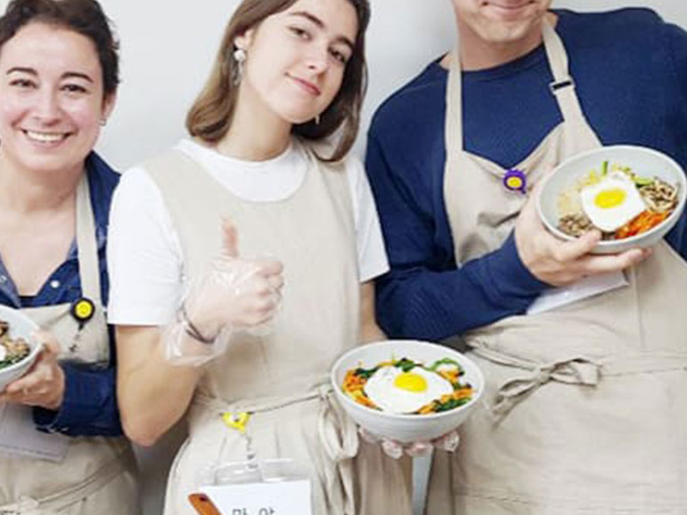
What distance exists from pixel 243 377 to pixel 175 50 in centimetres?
77

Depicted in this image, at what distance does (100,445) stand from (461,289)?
0.71 meters

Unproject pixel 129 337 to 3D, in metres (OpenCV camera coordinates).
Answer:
(-0.35, 0.13, 2.08)

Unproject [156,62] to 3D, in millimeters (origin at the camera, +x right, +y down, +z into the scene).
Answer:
(-380, -397, 2559)

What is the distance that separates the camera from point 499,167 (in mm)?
2334

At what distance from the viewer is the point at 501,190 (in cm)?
233

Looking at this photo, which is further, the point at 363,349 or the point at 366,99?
the point at 366,99

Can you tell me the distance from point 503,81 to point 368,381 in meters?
0.65

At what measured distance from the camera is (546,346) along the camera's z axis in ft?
7.57

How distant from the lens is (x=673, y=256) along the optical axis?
236 cm

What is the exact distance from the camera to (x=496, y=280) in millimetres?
2242

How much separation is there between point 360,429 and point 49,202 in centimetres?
69

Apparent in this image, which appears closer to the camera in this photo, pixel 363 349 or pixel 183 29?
pixel 363 349

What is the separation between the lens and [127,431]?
7.03 feet

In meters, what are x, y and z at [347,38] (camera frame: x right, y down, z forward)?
(0.01, -0.37, 2.15)

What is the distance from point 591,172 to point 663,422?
0.46 meters

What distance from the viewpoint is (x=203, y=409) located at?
2164 mm

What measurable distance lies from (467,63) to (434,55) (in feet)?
0.76

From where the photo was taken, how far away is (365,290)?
7.58 feet

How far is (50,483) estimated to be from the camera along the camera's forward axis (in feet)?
7.32
